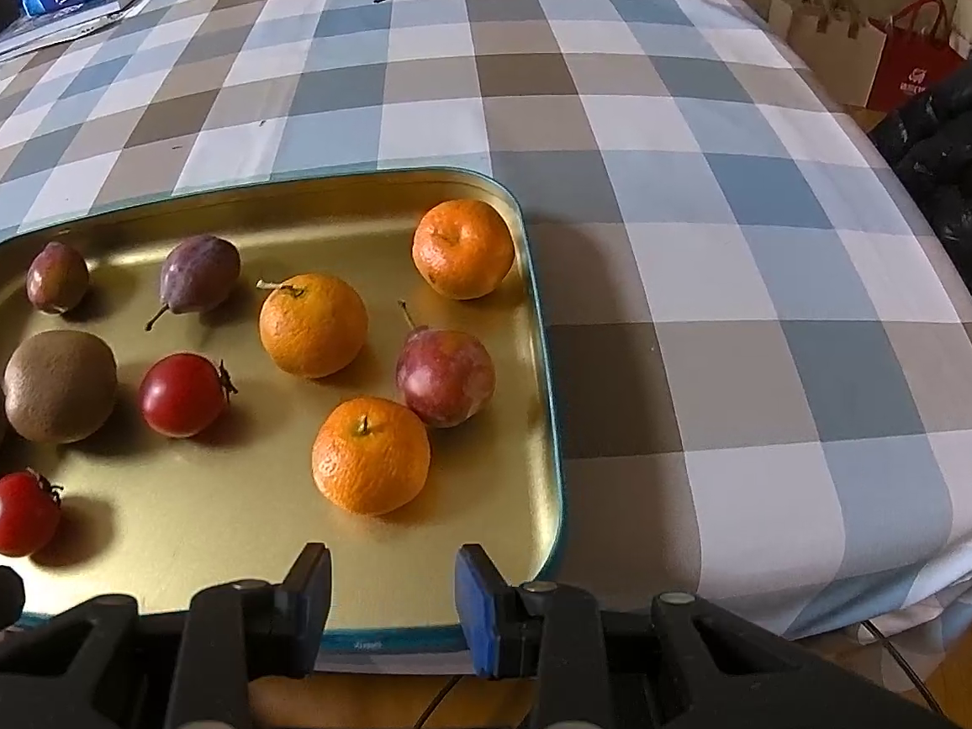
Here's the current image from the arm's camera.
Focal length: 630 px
Question: If you sort the plum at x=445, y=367 and the round red tomato at x=20, y=515 by negative x ascending, which is at index 0, the plum or the round red tomato at x=20, y=515?
Answer: The plum

Question: If y increases upward from the bottom of the image, is the y of the round red tomato at x=20, y=515 minus the y of the plum positive or negative?
Answer: Negative

Question: Is the plum's pixel column index in the image higher than the round red tomato at x=20, y=515's?
Answer: Yes

